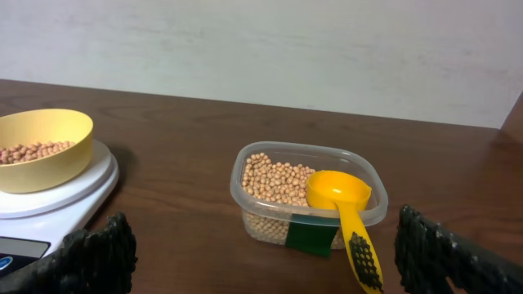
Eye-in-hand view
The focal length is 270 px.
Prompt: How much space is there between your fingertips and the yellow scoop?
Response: 21.5 centimetres from the fingertips.

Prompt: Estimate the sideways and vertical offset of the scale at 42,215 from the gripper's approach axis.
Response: Move 22.4 centimetres left and 10.6 centimetres down.

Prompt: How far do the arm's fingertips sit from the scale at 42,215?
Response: About 28.6 centimetres from the scale.

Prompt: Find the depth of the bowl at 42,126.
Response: It's roughly 32.8 centimetres from the lens.

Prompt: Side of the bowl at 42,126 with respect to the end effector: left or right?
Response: left

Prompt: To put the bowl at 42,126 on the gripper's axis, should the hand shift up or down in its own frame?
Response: Shift down.

